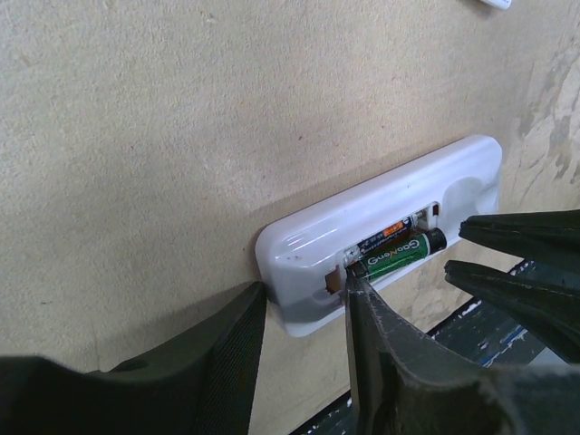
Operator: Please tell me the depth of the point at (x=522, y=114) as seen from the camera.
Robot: 210 millimetres
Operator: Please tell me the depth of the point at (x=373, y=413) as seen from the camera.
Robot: 82 millimetres
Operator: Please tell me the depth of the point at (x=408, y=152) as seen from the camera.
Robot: 173 millimetres
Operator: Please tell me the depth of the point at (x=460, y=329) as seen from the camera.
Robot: 245 millimetres
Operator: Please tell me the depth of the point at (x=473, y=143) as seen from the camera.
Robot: 176 millimetres
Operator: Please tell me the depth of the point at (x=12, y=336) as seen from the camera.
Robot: 117 millimetres
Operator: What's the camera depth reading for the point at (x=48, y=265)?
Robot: 116 millimetres
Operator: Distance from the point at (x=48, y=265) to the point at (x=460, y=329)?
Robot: 230 millimetres
